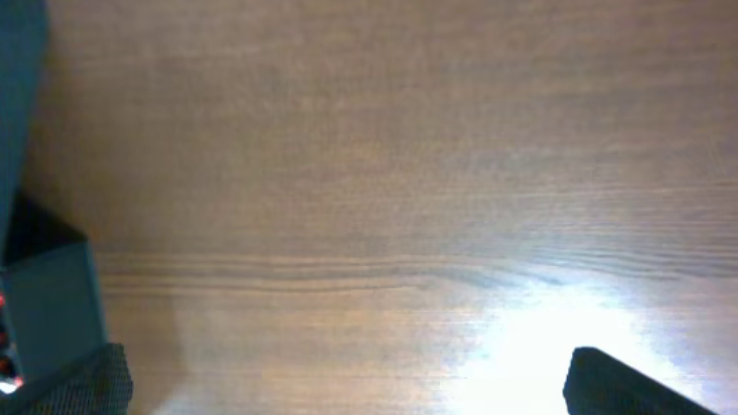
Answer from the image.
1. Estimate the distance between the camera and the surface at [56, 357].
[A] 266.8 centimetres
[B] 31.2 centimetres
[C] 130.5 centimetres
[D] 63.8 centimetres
B
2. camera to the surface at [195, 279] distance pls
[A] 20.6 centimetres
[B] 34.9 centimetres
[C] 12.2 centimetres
B
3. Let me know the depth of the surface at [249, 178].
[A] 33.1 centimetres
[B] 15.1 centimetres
A
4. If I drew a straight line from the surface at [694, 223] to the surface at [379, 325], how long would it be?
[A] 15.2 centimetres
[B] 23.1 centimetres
B
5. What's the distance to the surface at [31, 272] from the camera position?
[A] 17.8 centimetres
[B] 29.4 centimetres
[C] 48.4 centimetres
B
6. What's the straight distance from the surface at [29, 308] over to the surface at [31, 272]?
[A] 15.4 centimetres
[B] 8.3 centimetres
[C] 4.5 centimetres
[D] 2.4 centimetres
D
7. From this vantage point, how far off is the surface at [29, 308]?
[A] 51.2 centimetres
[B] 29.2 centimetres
B
